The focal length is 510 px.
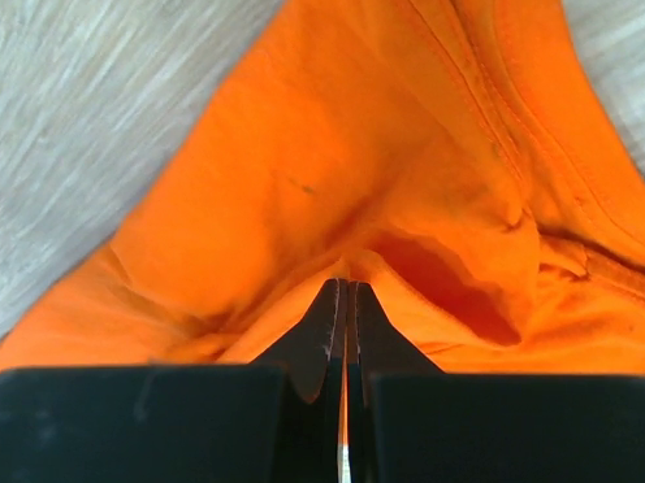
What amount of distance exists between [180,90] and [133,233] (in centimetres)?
8.5

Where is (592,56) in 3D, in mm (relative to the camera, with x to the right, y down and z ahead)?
(70, -48, 126)

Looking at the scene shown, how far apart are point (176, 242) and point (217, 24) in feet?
0.365

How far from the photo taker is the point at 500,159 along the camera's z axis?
0.152 m

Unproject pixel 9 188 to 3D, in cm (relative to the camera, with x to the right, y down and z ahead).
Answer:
(-15.9, -2.7, 26.8)

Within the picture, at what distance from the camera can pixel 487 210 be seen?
163mm

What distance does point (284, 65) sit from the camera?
0.159m

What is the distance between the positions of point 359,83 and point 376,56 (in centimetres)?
1.2

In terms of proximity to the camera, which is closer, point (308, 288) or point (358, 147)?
point (358, 147)

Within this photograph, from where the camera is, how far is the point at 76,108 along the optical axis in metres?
0.208

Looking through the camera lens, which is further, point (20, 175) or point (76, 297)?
point (76, 297)

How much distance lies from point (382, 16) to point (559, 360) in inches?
6.14

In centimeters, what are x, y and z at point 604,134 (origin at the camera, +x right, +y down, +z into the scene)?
(8.0, -3.0, 13.8)

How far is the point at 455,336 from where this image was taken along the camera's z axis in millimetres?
212

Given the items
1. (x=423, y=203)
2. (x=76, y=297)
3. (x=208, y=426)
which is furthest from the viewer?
(x=76, y=297)

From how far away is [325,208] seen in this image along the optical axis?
196mm

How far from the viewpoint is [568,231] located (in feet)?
0.530

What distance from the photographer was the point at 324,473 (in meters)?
0.062

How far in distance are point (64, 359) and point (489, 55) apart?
35.1 centimetres

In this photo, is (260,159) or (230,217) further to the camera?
(230,217)

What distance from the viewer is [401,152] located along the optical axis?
0.546 feet

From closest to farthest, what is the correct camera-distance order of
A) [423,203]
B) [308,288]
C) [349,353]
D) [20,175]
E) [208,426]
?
[208,426]
[349,353]
[423,203]
[308,288]
[20,175]

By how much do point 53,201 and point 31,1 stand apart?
0.111m
